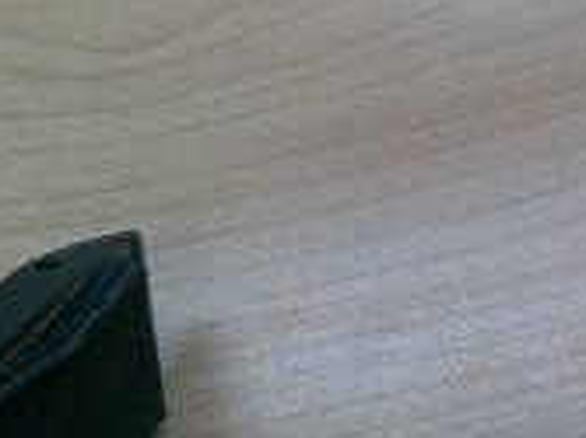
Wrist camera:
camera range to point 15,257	11.5 centimetres
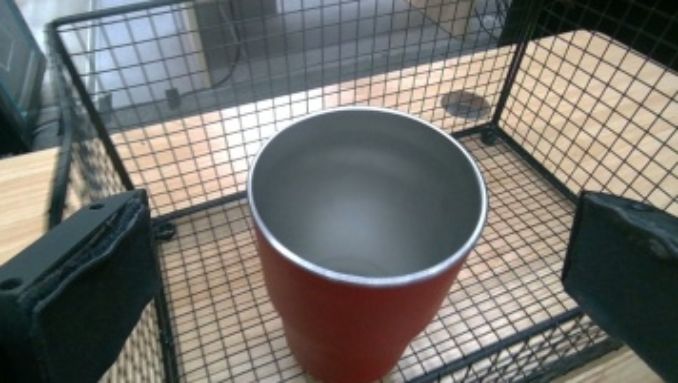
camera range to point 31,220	31.6 centimetres
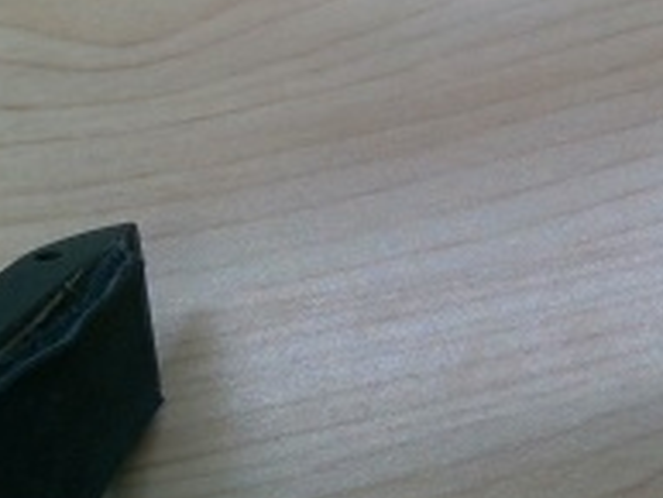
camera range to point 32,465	7.0 centimetres
